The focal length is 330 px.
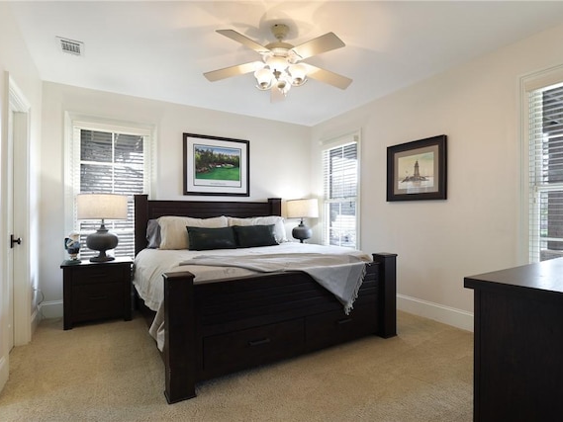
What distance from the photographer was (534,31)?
8.41ft

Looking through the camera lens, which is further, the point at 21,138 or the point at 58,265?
the point at 58,265

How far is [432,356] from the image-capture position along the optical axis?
251cm

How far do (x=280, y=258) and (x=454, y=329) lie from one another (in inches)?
73.6

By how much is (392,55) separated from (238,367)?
9.52 feet

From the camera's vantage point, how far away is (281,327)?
2366 mm

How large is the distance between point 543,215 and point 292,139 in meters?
3.43

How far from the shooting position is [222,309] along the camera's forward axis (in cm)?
215

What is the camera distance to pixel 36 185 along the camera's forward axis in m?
3.33

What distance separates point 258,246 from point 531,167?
2.73 m

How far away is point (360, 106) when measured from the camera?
4324 mm

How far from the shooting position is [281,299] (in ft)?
7.74

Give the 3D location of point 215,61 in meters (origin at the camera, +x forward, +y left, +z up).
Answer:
(3.14, 0.63, 1.42)

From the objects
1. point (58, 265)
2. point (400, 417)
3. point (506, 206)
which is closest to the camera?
point (400, 417)

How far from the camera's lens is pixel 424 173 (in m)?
3.49

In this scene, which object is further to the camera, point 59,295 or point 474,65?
point 59,295

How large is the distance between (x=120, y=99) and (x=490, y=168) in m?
4.08

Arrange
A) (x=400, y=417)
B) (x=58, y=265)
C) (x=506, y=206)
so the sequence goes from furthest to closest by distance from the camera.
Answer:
1. (x=58, y=265)
2. (x=506, y=206)
3. (x=400, y=417)

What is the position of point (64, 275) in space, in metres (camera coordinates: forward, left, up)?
(3.22, 2.08, -0.62)

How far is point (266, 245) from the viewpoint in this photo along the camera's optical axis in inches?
152

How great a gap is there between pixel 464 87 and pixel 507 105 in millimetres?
474

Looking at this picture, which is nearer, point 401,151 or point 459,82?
point 459,82

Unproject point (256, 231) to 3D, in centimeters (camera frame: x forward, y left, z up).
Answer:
(390, 29, -25)
